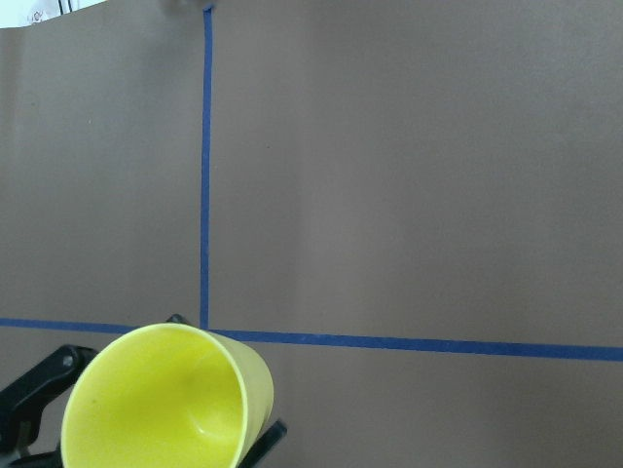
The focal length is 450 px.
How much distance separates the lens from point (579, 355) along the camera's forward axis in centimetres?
33.4

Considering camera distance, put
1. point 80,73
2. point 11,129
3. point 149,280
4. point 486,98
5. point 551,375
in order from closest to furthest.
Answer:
point 551,375, point 486,98, point 149,280, point 80,73, point 11,129

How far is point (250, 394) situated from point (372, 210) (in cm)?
24.2

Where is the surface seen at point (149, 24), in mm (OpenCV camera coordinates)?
(-191, -244, 528)

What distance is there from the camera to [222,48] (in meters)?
0.486

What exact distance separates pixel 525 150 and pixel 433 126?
0.253 feet

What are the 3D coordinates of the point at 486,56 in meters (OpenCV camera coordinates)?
(0.148, -0.150, 0.382)

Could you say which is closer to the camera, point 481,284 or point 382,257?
point 481,284

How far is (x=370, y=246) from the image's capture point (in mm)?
402

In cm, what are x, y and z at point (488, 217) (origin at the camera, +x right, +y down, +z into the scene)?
(14.4, -1.2, 36.7)

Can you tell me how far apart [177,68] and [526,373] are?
460 millimetres

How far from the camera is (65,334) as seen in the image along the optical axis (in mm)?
528

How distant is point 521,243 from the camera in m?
0.357

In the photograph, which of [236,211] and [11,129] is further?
[11,129]

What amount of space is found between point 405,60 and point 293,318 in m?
0.258

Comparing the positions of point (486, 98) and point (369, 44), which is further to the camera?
point (369, 44)

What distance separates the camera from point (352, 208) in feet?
1.351

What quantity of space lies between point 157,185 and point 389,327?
295 mm

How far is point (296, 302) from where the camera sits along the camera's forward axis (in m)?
0.423

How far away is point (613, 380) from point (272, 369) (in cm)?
27.6

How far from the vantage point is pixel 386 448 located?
378 mm

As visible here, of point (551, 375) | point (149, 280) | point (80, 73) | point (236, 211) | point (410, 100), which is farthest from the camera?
point (80, 73)

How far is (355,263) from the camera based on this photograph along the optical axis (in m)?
0.405
